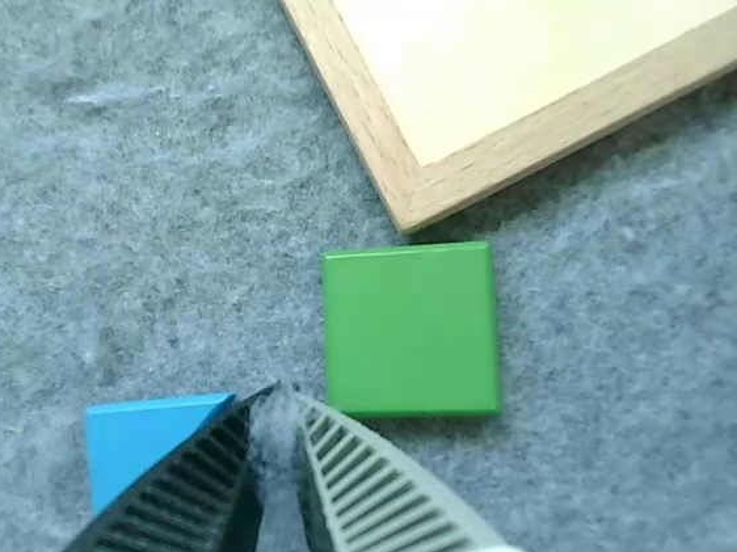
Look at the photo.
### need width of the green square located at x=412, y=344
34 mm

